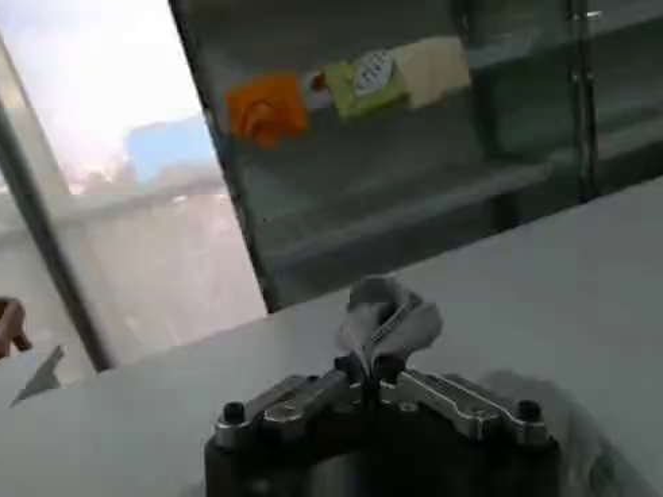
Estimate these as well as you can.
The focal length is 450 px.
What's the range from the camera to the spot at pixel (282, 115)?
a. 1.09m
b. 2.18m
a
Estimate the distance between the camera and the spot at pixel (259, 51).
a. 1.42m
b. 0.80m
a
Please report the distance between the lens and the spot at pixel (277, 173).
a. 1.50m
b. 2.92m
a
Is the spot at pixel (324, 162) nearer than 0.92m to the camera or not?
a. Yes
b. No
b
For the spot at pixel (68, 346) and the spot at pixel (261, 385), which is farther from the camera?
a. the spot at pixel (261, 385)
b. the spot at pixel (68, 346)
b
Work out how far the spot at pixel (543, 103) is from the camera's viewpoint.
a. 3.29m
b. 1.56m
b
